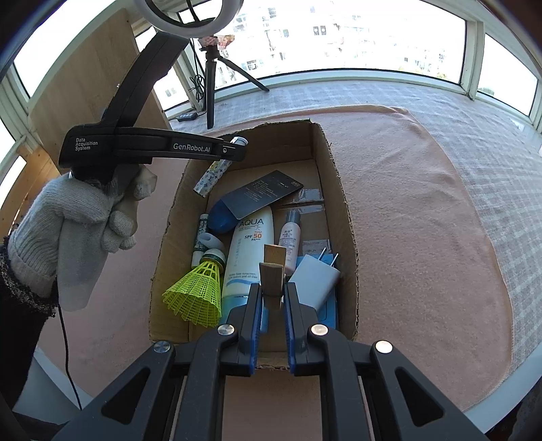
Query: From where this photo was taken, how far away is pixel x=265, y=85? (Unit: inches)
Result: approx. 17.7 inches
Query: Give the depth of pixel x=365, y=83 relative to the camera. (Unit: inches)
Result: approx. 15.9 inches
Query: What's the distance to pixel x=421, y=350 from the camera position? (Unit: inches)
Result: approx. 5.6 inches
Query: Next, the distance between pixel x=315, y=251 and pixel x=265, y=85. (Unit: inches)
Result: approx. 18.8 inches
